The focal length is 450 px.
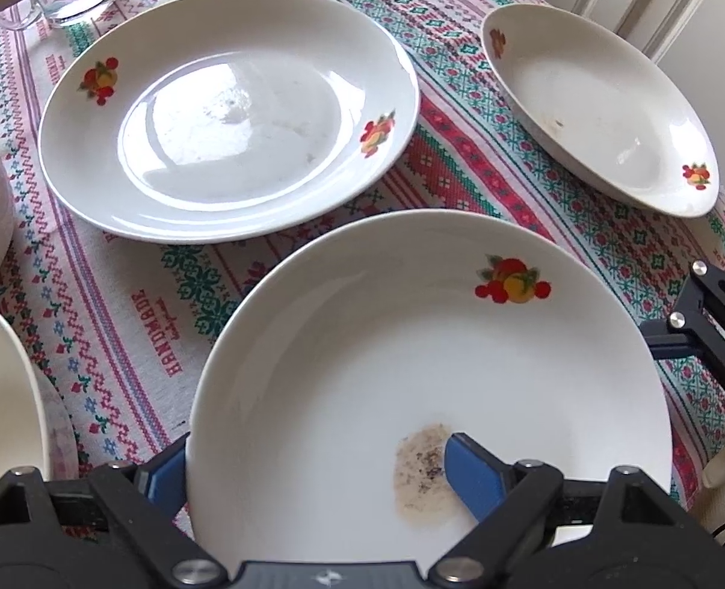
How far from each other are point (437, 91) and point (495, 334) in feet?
0.500

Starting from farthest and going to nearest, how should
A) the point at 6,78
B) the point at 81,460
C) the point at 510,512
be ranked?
1. the point at 6,78
2. the point at 81,460
3. the point at 510,512

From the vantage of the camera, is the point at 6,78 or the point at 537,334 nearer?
the point at 537,334

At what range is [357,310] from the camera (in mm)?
160

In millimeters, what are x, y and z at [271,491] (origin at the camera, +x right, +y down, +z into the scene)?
(-30, 64, 135)

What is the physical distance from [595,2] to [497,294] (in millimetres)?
828

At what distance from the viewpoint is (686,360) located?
0.200m

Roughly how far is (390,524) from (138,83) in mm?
249

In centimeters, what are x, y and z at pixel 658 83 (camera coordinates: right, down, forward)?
(22.4, -16.3, 25.6)

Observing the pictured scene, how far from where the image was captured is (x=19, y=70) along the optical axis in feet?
0.708

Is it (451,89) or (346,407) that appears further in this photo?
(451,89)

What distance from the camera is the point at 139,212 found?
0.172m

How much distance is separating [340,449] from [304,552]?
38 millimetres

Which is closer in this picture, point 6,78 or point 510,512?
point 510,512

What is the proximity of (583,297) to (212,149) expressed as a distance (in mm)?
179

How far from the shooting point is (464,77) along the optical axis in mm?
251

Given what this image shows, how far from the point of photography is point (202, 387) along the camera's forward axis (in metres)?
0.125

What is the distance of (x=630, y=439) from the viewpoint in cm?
14.8

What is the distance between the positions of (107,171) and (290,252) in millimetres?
100

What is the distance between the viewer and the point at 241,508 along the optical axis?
0.127 metres

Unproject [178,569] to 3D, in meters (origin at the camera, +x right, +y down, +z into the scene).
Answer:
(-0.028, 0.042, 0.055)

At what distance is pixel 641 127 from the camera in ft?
0.847

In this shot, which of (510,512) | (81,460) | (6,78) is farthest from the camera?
(6,78)
